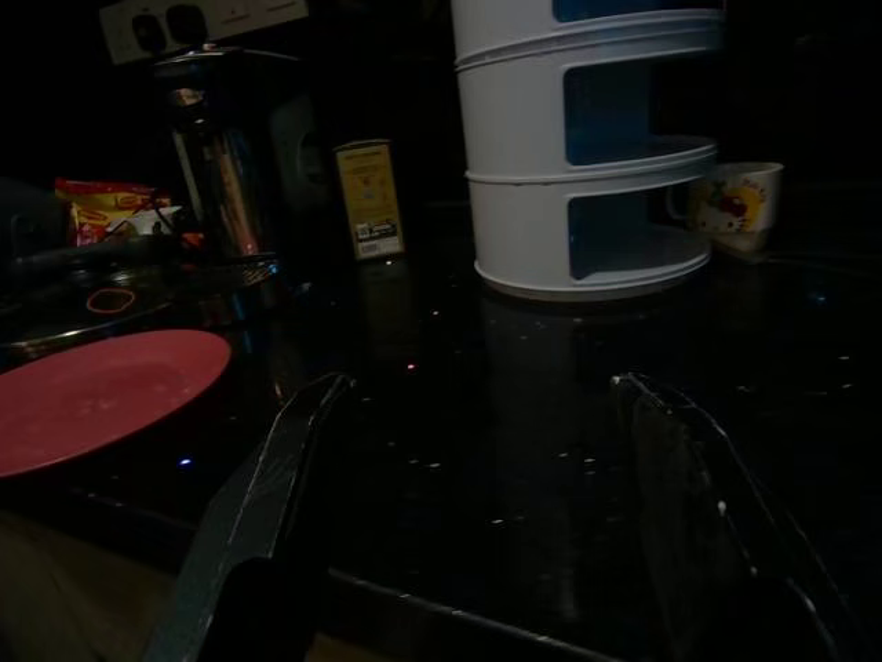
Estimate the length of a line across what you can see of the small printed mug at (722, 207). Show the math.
Physical size ≈ 10.6 cm
Endpoints: (669, 207), (776, 207)
Apparent size = 776 - 669 = 107 px
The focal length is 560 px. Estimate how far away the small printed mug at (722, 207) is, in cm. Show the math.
Depth = focal length × physical size / apparent size = 560 × 10.6 / 107 = 55.5 cm
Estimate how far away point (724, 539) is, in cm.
7.0
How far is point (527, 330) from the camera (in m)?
0.457
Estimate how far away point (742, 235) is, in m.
0.550
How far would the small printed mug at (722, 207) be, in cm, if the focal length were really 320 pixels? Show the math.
Depth = focal length × physical size / apparent size = 320 × 10.6 / 107 = 31.7 cm
